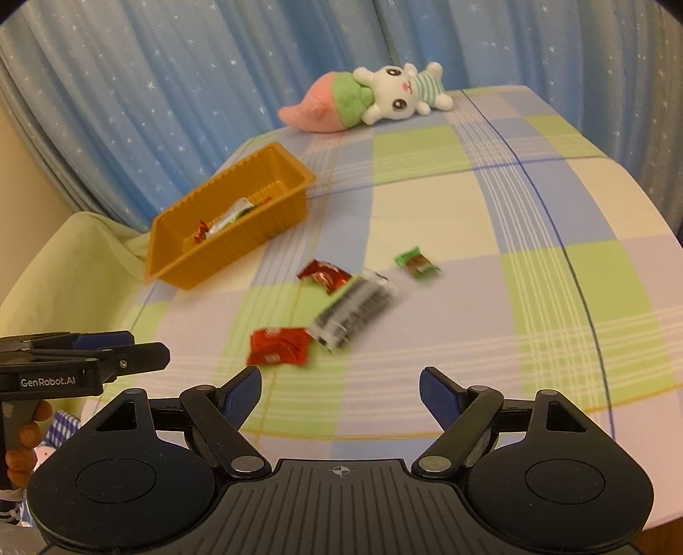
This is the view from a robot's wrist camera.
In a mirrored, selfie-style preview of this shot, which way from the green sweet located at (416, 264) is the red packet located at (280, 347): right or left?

Right.

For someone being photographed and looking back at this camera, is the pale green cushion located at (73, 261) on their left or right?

Right.

